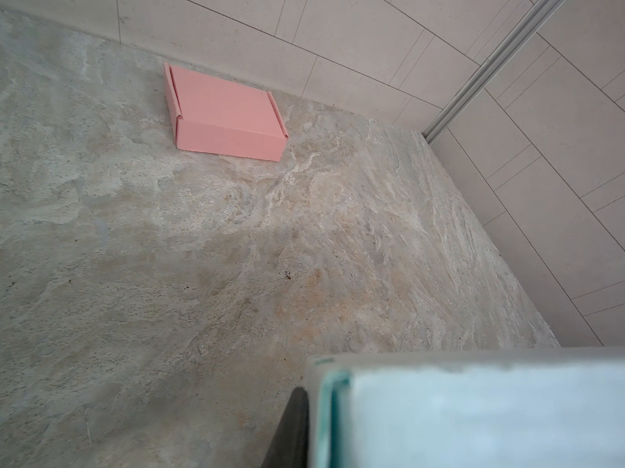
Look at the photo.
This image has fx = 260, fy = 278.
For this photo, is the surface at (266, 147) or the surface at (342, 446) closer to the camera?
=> surface at (342, 446)
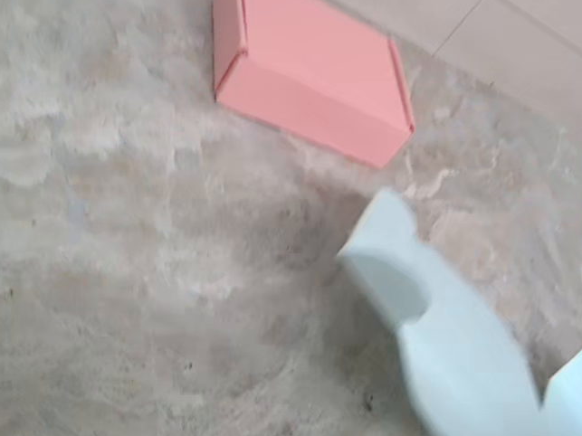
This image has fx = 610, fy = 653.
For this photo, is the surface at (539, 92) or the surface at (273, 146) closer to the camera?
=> surface at (273, 146)
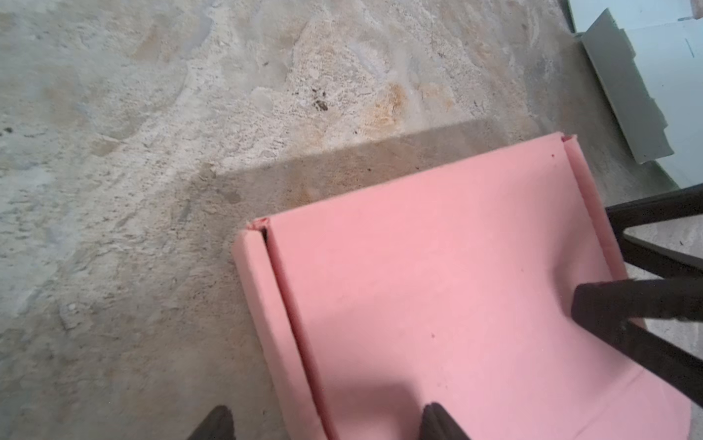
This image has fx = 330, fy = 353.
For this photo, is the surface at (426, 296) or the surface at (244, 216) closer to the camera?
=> surface at (426, 296)
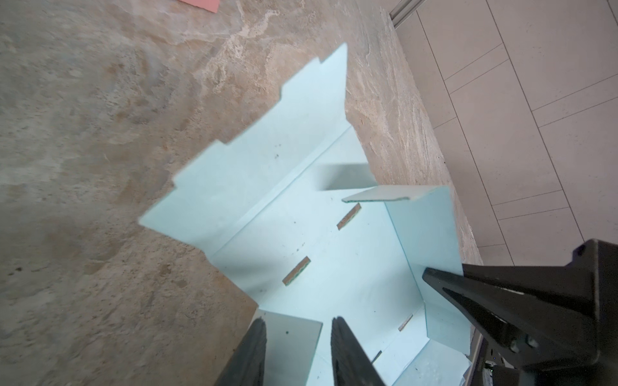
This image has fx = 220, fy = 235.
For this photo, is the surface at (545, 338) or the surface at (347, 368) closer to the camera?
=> surface at (347, 368)
